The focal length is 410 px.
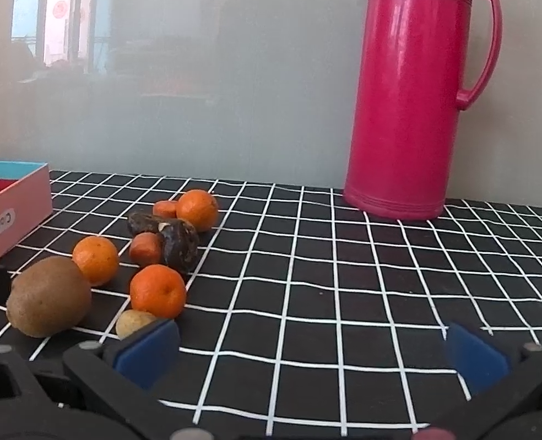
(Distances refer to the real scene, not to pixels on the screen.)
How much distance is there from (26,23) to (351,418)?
728 millimetres

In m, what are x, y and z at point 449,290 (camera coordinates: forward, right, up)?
(0.330, 0.155, -0.062)

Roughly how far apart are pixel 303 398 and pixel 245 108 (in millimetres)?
443

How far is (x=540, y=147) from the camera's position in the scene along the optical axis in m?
0.537

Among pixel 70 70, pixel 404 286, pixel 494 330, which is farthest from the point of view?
pixel 70 70

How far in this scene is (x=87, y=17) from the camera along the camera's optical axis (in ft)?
1.770

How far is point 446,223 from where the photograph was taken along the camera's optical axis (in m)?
0.471

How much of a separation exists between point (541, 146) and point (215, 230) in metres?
0.510

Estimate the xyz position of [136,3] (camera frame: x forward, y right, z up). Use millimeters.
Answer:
(528, -208, 320)

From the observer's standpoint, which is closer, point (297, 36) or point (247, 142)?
point (297, 36)

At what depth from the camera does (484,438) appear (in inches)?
2.03

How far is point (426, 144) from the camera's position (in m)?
0.448

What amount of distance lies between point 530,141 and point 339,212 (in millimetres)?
342

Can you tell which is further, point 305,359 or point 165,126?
point 165,126

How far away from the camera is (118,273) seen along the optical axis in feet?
1.083

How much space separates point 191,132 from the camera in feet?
1.937

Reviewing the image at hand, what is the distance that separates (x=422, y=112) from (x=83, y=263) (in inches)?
15.05

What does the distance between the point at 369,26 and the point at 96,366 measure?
481 millimetres

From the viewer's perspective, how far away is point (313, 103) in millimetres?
559

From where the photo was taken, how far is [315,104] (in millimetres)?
559

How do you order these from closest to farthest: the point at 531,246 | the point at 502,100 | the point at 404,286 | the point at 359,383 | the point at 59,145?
the point at 359,383, the point at 404,286, the point at 531,246, the point at 502,100, the point at 59,145

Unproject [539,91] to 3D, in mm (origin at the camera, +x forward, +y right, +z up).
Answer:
(507, 406, 202)

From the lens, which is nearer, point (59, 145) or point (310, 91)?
point (310, 91)
